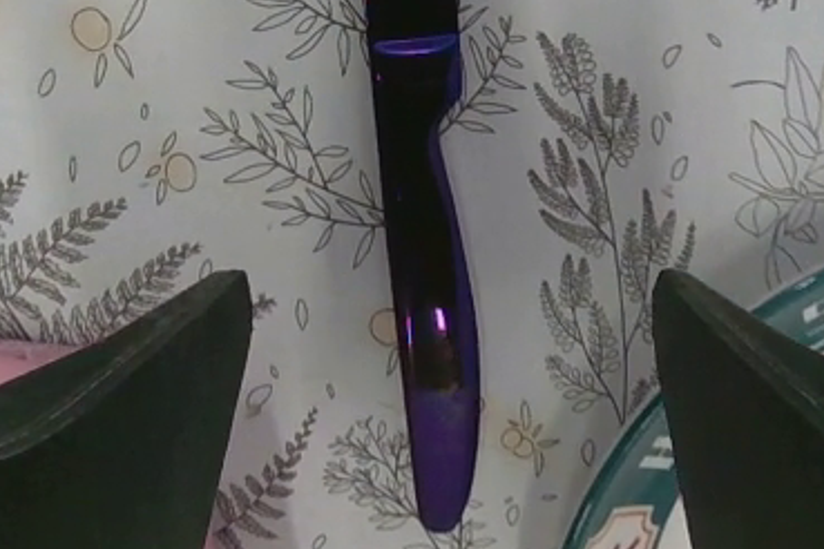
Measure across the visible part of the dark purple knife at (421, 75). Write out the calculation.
Physical size ≈ 1.8 cm
Edges: (374, 81), (460, 71)
Size in pixels = sqrt((460 - 374)^2 + (81 - 71)^2) = 87 px
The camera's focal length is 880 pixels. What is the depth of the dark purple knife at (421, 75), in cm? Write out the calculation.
Depth = focal length * physical size / size in pixels = 880 * 1.8 / 87 = 18.2 cm
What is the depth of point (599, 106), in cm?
18.8
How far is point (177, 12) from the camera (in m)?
0.177
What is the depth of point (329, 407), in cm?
19.9
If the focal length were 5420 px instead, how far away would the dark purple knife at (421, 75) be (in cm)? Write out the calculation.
Depth = focal length * physical size / size in pixels = 5420 * 1.8 / 87 = 112.1 cm
